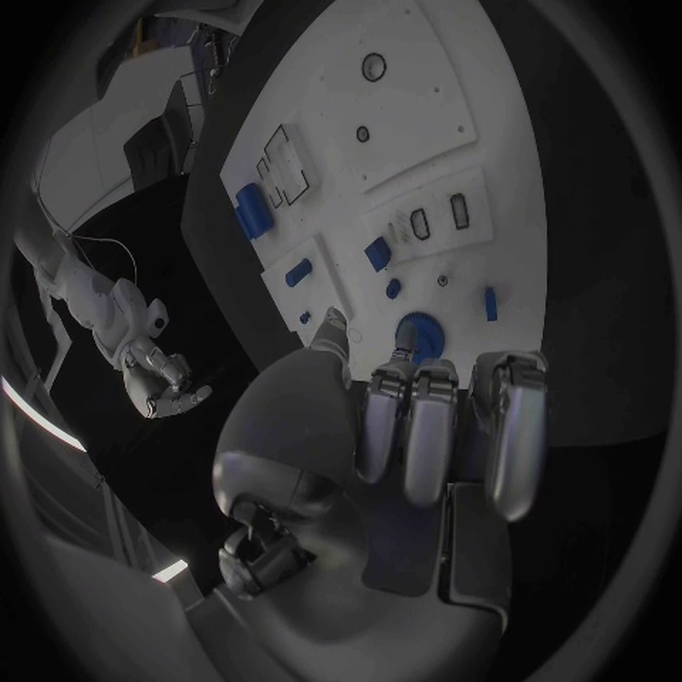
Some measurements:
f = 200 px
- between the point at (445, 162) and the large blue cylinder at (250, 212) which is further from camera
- the large blue cylinder at (250, 212)
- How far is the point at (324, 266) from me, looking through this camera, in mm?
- 237 millimeters
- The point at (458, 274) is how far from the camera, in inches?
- 6.6 inches
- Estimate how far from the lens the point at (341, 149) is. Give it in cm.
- 15.4 centimeters
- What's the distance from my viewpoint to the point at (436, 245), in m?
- 0.158 meters
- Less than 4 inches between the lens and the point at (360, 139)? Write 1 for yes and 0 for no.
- 0
